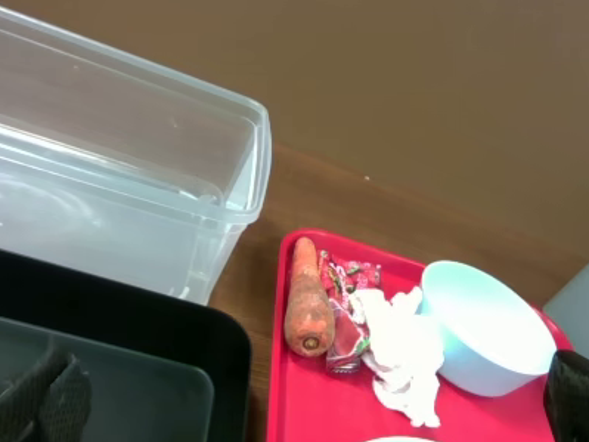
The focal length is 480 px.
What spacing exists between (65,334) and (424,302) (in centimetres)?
24.1

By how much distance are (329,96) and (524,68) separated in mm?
234

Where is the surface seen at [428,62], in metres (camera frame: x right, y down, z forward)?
(0.159, -0.186, 0.551)

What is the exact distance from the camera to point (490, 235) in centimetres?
62.7

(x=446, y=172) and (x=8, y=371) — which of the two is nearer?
(x=8, y=371)

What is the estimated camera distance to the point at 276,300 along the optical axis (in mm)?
344

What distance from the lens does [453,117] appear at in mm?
584

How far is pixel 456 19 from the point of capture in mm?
525

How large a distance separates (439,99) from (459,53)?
0.190 feet

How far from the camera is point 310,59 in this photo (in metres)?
0.555

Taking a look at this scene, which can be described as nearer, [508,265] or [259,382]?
[259,382]

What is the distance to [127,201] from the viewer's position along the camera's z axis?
24.9cm

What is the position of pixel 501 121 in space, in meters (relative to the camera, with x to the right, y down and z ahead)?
(0.260, -0.124, 0.585)

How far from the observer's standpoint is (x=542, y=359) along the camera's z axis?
1.179 feet

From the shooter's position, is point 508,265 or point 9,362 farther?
point 508,265

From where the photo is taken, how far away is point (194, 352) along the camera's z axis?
29.0cm

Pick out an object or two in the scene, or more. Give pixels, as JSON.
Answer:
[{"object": "clear tub", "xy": [50, 160]}]

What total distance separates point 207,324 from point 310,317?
0.070 meters
